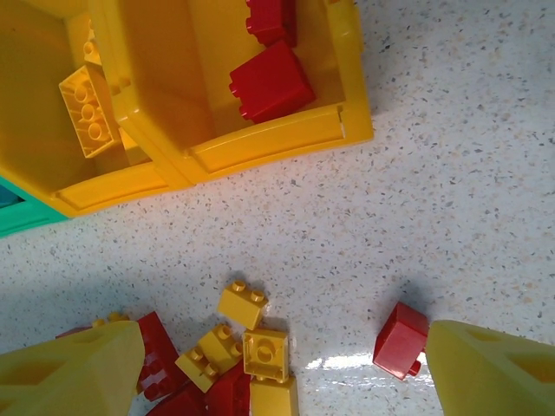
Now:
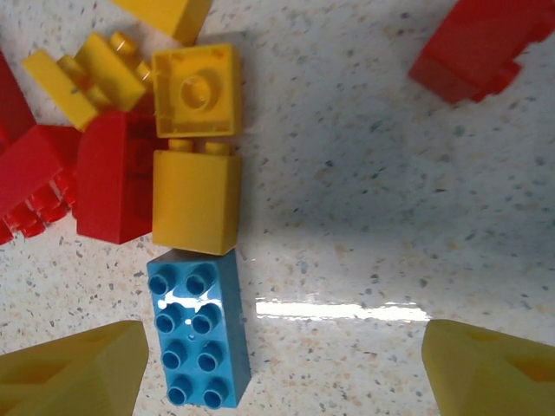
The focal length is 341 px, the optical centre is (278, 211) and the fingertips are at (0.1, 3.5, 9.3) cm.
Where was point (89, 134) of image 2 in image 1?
[209, 393]
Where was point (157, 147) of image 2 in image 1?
[250, 382]
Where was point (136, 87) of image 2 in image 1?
[232, 362]
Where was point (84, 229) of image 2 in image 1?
out of view
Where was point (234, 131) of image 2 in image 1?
[287, 374]
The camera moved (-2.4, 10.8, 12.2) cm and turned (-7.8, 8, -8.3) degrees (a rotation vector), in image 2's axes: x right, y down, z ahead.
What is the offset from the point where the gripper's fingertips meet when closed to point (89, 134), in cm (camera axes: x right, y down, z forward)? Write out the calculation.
Same point in image 1: (209, 393)
Lens distortion: small
Without the rotation = (209, 393) rotated by (7.8, -8, 8.3) degrees = (141, 329)
Shift in y = 329 - 134 = 195 px
Pixels from centre = 329 - 211 = 118 px
Depth = (focal length * move down - pixels from centre * move ahead) / shift = (341 * 10.8 - 118 * 12.2) / 195 = (3682.8 - 1439.6) / 195 = 2243.2 / 195 = 11.5 cm
Right of the camera = (x - centre x) * depth / focal length = (89 - 278) * 11.5 / 341 = -6.4 cm
Down from the camera = (y - centre y) * depth / focal length = (134 - 211) * 11.5 / 341 = -2.6 cm
Offset = (right, down, depth) - fingertips = (-6.4, -2.6, 11.5) - (0.1, 3.5, 9.3) = (-6.5, -6.1, 2.2) cm
If I closed now, would that point be between the fingertips? no
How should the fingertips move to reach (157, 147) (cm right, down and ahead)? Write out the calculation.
Same point in image 1: (250, 382)
Lens distortion: small
Without the rotation = (250, 382) rotated by (7.8, -8, 8.3) degrees = (184, 322)
Shift in y = 322 - 147 = 175 px
Pixels from centre = 322 - 211 = 111 px
Depth = (focal length * move down - pixels from centre * move ahead) / shift = (341 * 10.8 - 111 * 12.2) / 175 = (3682.8 - 1354.2) / 175 = 2328.6 / 175 = 13.3 cm
Right of the camera = (x - centre x) * depth / focal length = (157 - 278) * 13.3 / 341 = -4.7 cm
Down from the camera = (y - centre y) * depth / focal length = (147 - 211) * 13.3 / 341 = -2.5 cm
Offset = (right, down, depth) - fingertips = (-4.7, -2.5, 13.3) - (0.1, 3.5, 9.3) = (-4.8, -6.0, 4.0) cm
If I closed now, would that point be between the fingertips? no
